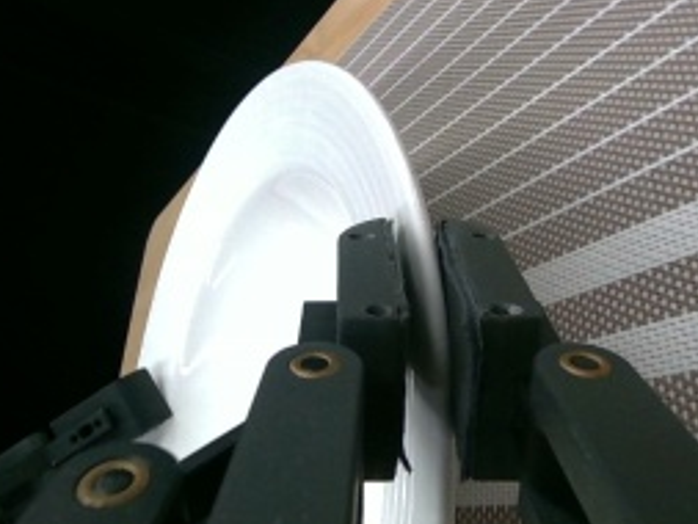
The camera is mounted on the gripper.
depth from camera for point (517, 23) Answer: About 18.6 cm.
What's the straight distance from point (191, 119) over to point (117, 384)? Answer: About 122.0 cm.
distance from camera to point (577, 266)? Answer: About 14.4 cm.
